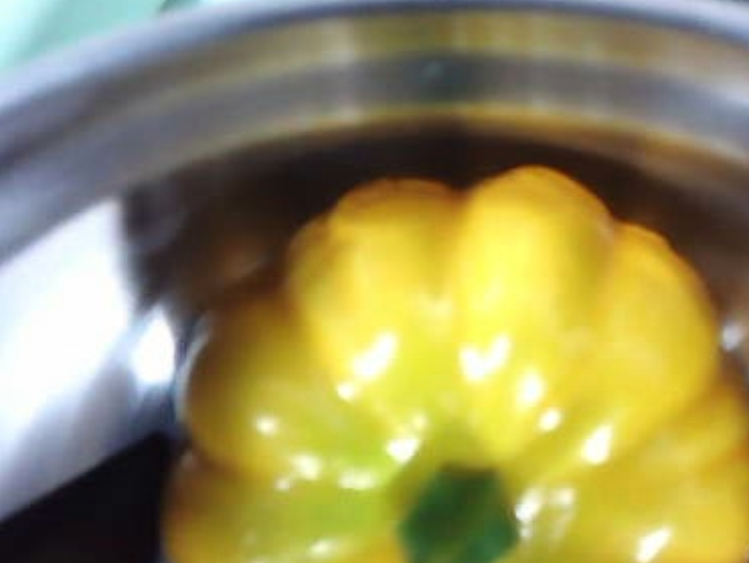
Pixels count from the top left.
Operator: The distance from the gripper fingertips to the glossy yellow ribbed pumpkin at 470,551 is what?
Robot: 3.4 centimeters
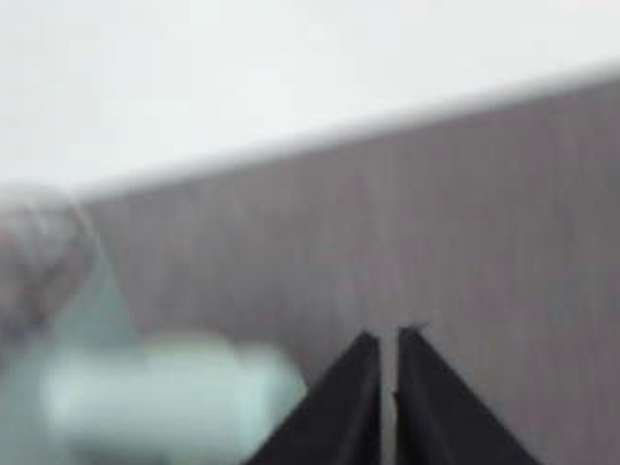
Operator: The distance from the gripper fingertips to the blurred pot handle at 165,394 is what?
Robot: 15.4 centimeters
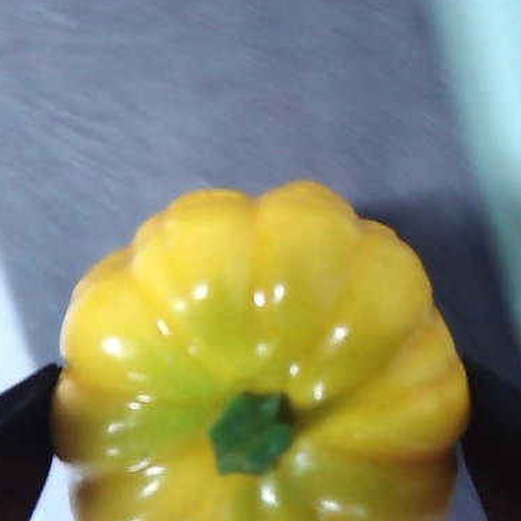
Operator: The distance from the gripper fingertips to the pumpkin at 261,375 is what?
Robot: 3.2 centimeters
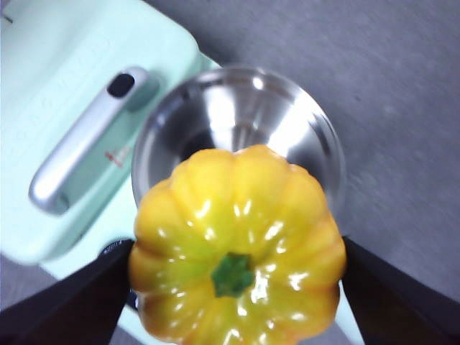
Operator: The distance from the gripper fingertips to the pumpkin at 237,277 is what?
Robot: 3.4 centimeters
